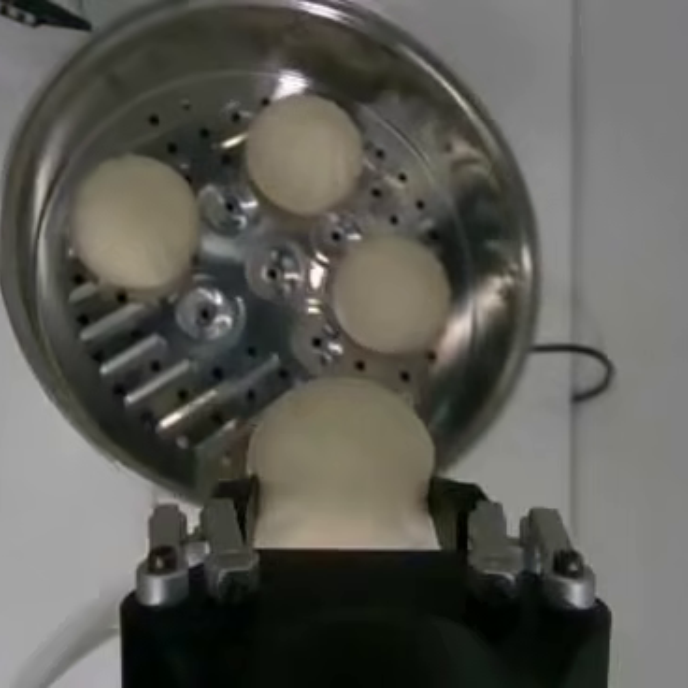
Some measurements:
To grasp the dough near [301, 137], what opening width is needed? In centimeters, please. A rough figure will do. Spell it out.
Seven centimetres
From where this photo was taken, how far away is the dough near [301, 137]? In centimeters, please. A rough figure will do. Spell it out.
Thirty-seven centimetres
